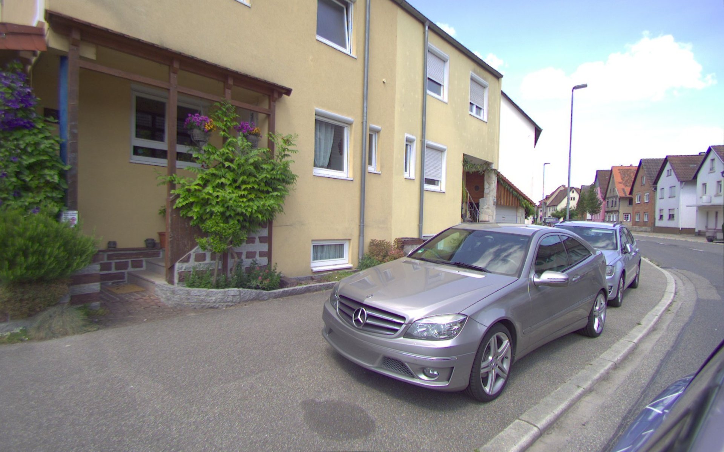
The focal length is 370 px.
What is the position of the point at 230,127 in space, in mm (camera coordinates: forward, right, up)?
(6222, -2102, 1508)

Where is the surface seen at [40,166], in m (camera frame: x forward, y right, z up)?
(4.51, -3.81, 0.64)

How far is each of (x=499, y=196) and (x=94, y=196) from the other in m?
14.1

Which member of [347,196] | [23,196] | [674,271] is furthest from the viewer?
[674,271]

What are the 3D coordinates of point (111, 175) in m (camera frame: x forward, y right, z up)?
(6.35, -4.17, 0.75)

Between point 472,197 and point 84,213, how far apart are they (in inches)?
528

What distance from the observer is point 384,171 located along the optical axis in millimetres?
9483

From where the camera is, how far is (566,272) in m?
4.10

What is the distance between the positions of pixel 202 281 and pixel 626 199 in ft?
261

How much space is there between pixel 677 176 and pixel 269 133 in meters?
56.8

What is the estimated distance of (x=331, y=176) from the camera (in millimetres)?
8168

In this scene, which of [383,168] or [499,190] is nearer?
[383,168]

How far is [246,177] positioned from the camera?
5956 mm

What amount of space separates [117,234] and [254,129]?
2.93 metres

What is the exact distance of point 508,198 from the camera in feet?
54.4

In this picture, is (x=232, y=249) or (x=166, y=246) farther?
(x=232, y=249)

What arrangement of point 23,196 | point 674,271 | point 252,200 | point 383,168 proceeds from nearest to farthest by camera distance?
point 23,196, point 252,200, point 383,168, point 674,271

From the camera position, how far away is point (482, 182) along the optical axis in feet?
50.6

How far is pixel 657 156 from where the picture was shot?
55.3 m

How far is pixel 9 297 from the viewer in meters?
3.79

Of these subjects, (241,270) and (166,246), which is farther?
(241,270)

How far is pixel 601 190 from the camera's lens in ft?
261

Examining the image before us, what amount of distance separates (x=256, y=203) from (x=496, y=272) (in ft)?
12.7
